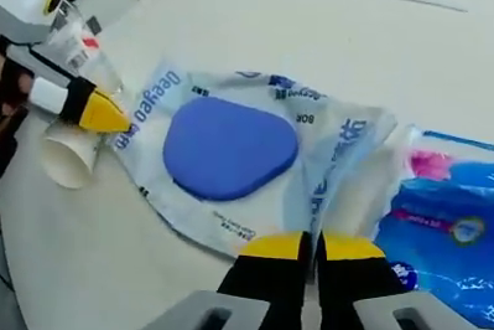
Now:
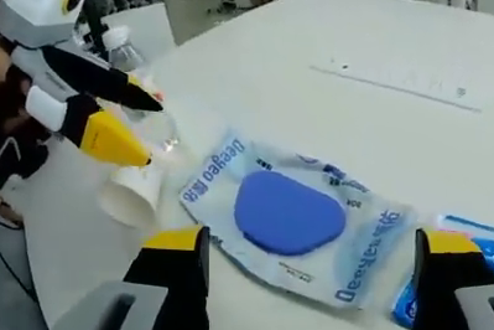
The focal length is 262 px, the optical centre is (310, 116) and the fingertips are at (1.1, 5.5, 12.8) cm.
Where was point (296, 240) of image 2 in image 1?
[235, 178]
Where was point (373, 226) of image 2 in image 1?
[331, 145]
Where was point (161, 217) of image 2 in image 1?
[98, 172]
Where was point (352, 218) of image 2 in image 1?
[304, 139]
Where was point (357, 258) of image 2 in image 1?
[308, 196]
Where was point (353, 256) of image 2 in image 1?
[305, 192]
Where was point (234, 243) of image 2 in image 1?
[160, 194]
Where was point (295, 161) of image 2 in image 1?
[235, 80]
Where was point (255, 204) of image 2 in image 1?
[188, 139]
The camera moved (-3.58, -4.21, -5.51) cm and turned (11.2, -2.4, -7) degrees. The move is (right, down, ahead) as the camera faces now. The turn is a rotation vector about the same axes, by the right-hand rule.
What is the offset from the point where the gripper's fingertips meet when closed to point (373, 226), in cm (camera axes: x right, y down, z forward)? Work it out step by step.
Match in image 1: (331, 145)
Lens distortion: too large to triangulate
Depth ≈ 20.0 cm
Right of the camera ≈ 5.2 cm
Down from the camera ≈ 9.1 cm
Offset = (right, down, depth) - fingertips = (5.2, 9.1, 20.0) - (1.1, 5.5, 12.8) = (4.1, 3.6, 7.2) cm
Between the fingers? no
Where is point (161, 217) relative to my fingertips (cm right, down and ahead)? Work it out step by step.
Match in image 1: (98, 172)
Lens distortion: too large to triangulate
Depth ≈ 23.3 cm
Right of the camera ≈ -15.9 cm
Down from the camera ≈ 10.8 cm
Offset = (right, down, depth) - fingertips = (-15.9, 10.8, 23.3) - (1.1, 5.5, 12.8) = (-17.0, 5.3, 10.5) cm
Between the fingers? no
